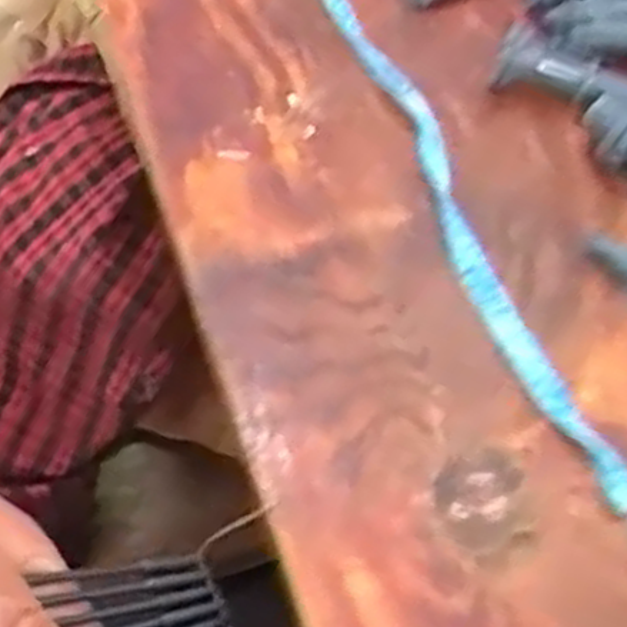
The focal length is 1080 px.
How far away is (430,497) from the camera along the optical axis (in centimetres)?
30.3

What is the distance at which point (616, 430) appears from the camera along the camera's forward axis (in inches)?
12.73

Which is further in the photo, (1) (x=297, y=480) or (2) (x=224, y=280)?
(2) (x=224, y=280)

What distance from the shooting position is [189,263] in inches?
13.17

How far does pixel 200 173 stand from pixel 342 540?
0.436 feet

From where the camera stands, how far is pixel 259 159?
1.177 ft

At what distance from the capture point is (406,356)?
0.326m

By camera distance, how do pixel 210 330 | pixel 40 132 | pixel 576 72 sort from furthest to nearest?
pixel 40 132 > pixel 576 72 > pixel 210 330

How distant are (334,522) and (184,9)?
0.201m

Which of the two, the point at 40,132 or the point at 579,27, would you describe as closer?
the point at 579,27

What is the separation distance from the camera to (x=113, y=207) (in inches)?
25.09

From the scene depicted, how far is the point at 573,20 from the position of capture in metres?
0.387

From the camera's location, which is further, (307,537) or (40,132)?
(40,132)

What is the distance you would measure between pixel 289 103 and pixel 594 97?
10.2cm

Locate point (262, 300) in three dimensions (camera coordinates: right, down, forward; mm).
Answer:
(-16, -4, 328)

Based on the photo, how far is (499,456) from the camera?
1.024ft

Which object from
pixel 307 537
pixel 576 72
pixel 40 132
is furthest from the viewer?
pixel 40 132

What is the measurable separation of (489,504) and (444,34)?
0.613 ft

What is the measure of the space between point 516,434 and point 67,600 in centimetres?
13.3

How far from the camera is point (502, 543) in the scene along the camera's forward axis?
298 mm

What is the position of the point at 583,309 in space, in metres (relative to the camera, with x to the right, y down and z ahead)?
(0.081, -0.001, 0.339)

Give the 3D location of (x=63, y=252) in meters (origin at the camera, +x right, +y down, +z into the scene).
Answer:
(-0.150, -0.037, 0.636)

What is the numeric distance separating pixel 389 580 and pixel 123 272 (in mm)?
371
